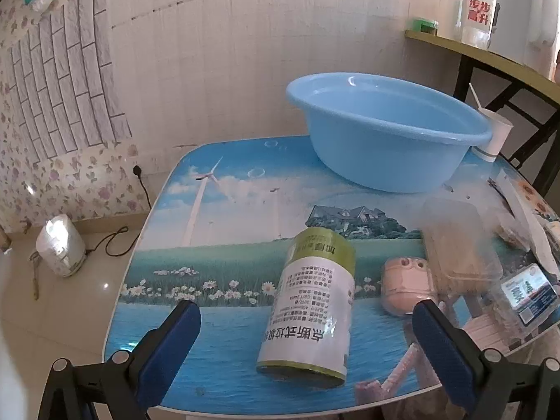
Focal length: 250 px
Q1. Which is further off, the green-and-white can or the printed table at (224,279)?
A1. the printed table

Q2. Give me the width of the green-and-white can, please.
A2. approximately 0.044 m

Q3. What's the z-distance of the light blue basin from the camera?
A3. approximately 0.180 m

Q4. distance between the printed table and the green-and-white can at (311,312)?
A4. approximately 0.096 m

